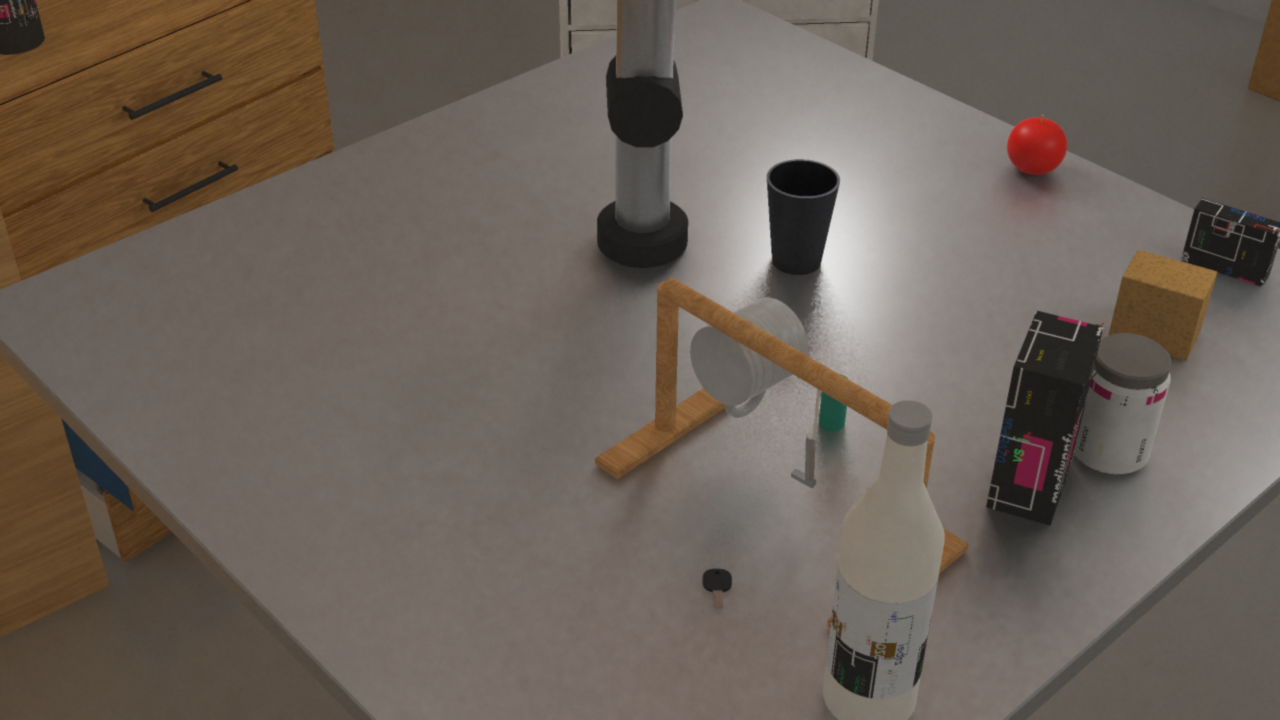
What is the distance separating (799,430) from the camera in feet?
5.107

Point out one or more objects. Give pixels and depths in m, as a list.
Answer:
- key (717,584): 1.390 m
- bottle (886,581): 1.163 m

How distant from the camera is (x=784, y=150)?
197.4 centimetres

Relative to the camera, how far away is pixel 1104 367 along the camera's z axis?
1.448m

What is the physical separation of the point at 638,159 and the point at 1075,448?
0.548m

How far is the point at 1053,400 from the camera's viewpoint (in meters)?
1.372

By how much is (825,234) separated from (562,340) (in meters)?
0.317

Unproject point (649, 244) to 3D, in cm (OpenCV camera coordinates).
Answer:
(1.0, -12.8, 175.1)

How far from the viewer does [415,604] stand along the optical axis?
1.373 meters

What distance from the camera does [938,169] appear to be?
1941 mm

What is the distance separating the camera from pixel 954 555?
4.625ft

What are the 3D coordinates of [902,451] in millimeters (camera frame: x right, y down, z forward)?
(185, 64, 1115)

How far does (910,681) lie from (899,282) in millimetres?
617

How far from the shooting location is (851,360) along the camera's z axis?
1644 millimetres

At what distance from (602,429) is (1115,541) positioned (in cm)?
49.2

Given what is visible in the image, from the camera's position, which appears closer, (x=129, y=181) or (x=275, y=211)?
(x=275, y=211)

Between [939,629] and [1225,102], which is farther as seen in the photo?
[1225,102]

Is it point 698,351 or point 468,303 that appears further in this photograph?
point 468,303
